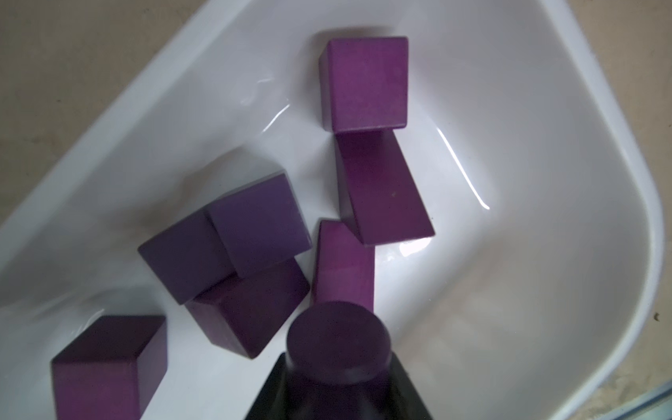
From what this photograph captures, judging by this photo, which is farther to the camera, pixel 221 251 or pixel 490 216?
pixel 490 216

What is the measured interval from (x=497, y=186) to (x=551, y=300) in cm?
5.5

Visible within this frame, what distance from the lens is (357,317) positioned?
80mm

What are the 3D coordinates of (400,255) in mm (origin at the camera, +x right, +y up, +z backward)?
(35, -23, -145)

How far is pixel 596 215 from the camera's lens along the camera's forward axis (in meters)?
0.098

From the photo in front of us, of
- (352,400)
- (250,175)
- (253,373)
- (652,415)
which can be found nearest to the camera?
(352,400)

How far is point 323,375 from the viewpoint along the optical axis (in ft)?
0.211

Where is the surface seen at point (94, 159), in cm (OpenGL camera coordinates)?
(-5.3, 1.0, -5.8)

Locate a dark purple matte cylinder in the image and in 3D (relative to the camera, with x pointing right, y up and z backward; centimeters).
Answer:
(337, 335), at (0.0, -3.3, -7.4)

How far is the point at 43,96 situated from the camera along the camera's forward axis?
0.109 m

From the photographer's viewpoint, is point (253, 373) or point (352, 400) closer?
point (352, 400)

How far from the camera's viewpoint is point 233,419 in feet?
0.481

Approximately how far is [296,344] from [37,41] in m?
0.148

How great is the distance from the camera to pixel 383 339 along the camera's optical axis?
7.3 centimetres

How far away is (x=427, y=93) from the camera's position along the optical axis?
0.127 metres

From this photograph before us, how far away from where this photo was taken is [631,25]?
0.467 feet

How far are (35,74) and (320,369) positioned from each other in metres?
0.152

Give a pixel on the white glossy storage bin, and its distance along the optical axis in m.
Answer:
[587,188], 0.095 m

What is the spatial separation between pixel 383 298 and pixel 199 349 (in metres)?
0.099
